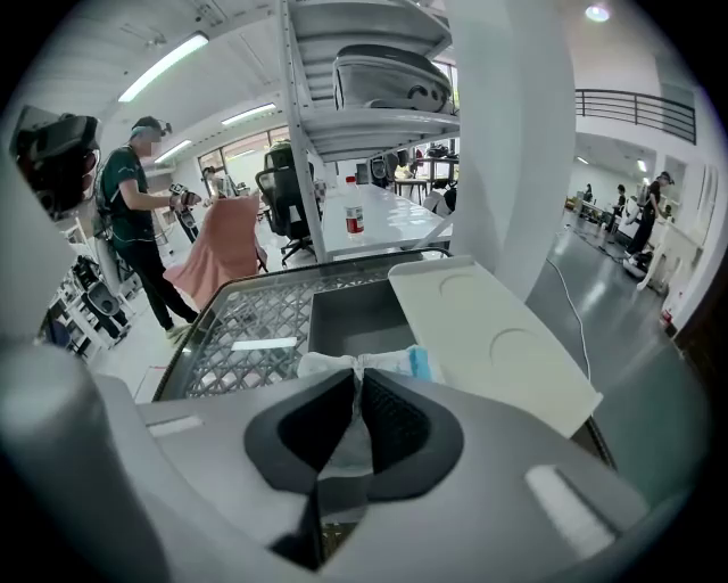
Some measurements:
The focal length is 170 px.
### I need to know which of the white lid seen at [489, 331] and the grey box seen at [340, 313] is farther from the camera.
the grey box

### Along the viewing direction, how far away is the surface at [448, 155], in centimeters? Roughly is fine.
230 cm

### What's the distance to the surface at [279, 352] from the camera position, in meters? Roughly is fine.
0.25 m

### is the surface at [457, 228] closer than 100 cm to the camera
yes

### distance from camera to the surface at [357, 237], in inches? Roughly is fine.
24 in

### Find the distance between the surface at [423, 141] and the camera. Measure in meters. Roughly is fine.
0.72 m

